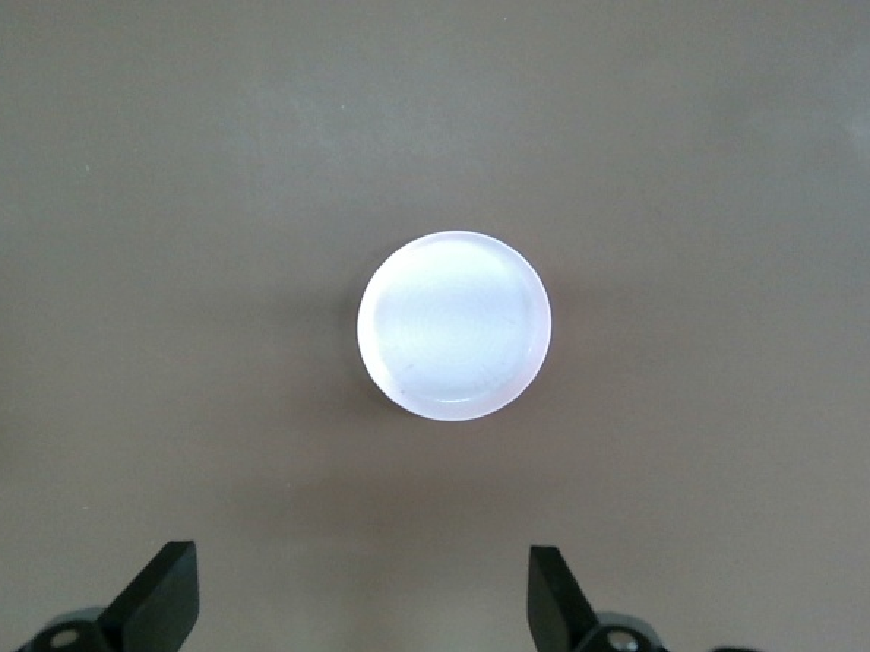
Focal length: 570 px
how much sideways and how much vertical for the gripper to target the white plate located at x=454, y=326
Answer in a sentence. To aim the arm at the white plate, jog it 6.2 cm right and 4.0 cm up.
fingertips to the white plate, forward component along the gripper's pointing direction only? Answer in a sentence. Along the gripper's pointing direction, the white plate lies ahead of the fingertips by 39.9 cm.
